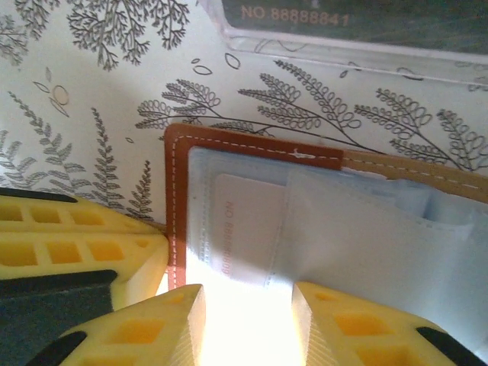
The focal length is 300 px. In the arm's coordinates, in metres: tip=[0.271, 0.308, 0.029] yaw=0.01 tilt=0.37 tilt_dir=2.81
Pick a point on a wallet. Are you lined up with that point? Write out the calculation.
Wallet: at (268, 213)
Spot straight below the gripper: (260, 276)
Error right in the image ≈ 0.003 m
Error up in the image ≈ 0.024 m
Image right, in the arm's axes = (cos(yaw), sin(yaw)) = (cos(0.01), sin(0.01)) = (1.000, 0.010)
Image up, in the arm's axes = (-sin(yaw), cos(yaw)) = (-0.010, 1.000)
Move = error right × image right + error up × image up = 0.003 × (1.000, 0.010) + 0.024 × (-0.010, 1.000) = (0.003, 0.024) m
Goal = tip + move = (0.271, 0.308) + (0.003, 0.024) = (0.274, 0.332) m
Length of the move = √(0.003² + 0.024²) = 0.024 m
Lined up (within 0.02 m)? 0.024 ≥ 0.02, so no
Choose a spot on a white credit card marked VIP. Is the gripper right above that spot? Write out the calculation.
White credit card marked VIP: at (246, 205)
Spot straight below the gripper: (260, 276)
Error right in the image ≈ -0.005 m
Error up in the image ≈ 0.026 m
Image right, in the arm's axes = (cos(yaw), sin(yaw)) = (cos(0.01), sin(0.01)) = (1.000, 0.010)
Image up, in the arm's axes = (-sin(yaw), cos(yaw)) = (-0.010, 1.000)
Move = error right × image right + error up × image up = -0.005 × (1.000, 0.010) + 0.026 × (-0.010, 1.000) = (-0.005, 0.026) m
Goal = tip + move = (0.271, 0.308) + (-0.005, 0.026) = (0.266, 0.334) m
Length of the move = √((-0.005)² + 0.026²) = 0.026 m
Lined up (within 0.02 m)? 0.026 ≥ 0.02, so no
